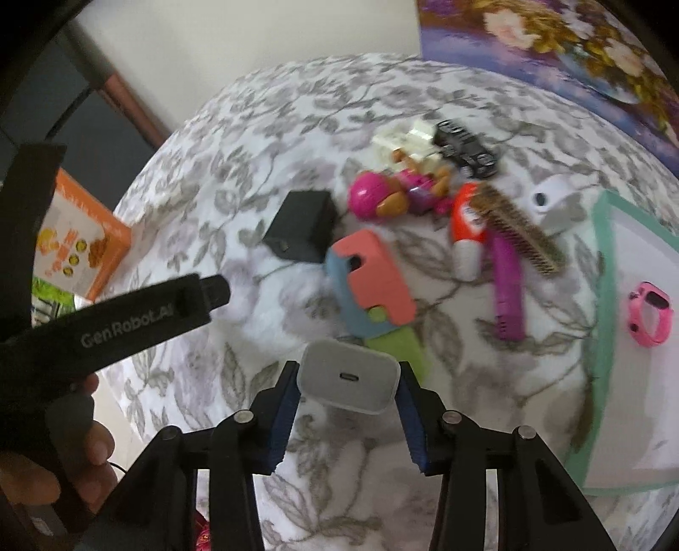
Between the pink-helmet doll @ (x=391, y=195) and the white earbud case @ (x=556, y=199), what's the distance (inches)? 4.6 inches.
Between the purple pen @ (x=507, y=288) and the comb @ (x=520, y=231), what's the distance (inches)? 1.6 inches.
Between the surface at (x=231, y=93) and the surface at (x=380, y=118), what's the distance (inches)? 17.0 inches.
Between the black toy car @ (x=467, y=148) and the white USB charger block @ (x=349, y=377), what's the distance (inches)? 7.9 inches.
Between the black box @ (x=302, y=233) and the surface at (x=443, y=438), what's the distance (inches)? 5.8 inches.
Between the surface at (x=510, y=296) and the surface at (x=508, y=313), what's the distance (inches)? 0.4 inches.
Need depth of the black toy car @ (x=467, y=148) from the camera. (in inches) 6.9 inches.
